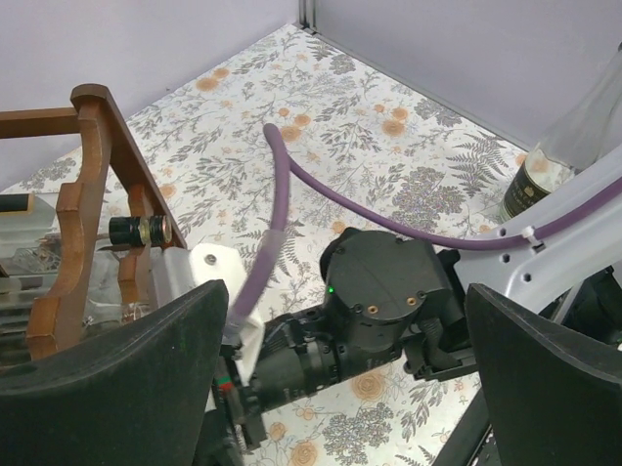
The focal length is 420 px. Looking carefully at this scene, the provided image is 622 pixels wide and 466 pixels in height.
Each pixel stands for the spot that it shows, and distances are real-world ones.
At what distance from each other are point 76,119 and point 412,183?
1.505ft

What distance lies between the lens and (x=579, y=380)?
7.2 centimetres

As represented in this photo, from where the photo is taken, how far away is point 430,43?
779mm

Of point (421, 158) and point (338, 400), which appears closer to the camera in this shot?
point (338, 400)

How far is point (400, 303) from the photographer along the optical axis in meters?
0.220

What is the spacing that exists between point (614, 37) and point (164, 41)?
0.705 metres

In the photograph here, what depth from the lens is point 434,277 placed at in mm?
230

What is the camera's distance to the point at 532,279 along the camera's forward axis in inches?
9.78

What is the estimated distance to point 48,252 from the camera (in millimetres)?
433

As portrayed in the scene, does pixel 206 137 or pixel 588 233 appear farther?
pixel 206 137

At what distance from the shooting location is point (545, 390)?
8.5 centimetres

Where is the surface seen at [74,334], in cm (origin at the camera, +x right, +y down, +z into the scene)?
(-15.8, 6.9, 29.7)

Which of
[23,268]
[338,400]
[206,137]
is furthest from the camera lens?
[206,137]

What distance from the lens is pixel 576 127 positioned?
459mm

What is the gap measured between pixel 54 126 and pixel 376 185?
426 millimetres

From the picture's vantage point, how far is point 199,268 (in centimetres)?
21.0

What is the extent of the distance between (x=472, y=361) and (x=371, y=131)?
0.530 metres

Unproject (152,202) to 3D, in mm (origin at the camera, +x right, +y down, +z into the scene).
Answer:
(-180, -34, 502)

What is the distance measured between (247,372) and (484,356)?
0.150 meters

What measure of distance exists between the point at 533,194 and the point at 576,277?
326mm

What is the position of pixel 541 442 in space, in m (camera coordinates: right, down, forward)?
(0.051, 0.046, 0.087)

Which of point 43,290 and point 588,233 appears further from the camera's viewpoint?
point 43,290

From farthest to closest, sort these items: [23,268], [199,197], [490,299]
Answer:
[199,197] → [23,268] → [490,299]
